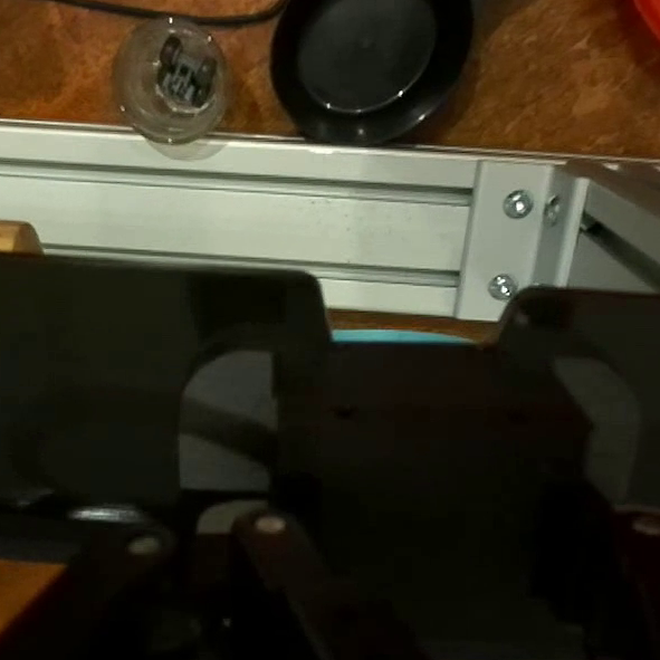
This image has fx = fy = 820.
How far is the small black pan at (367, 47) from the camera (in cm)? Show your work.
Physical size ~ 8.7 cm
Edges: (270, 69), (461, 69)
Apparent size = 461 - 270 = 191 px
Depth = focal length * physical size / apparent size = 820 * 8.7 / 191 = 37.4 cm
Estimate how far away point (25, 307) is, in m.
0.180
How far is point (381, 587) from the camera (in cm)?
15.1
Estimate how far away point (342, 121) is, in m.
0.400
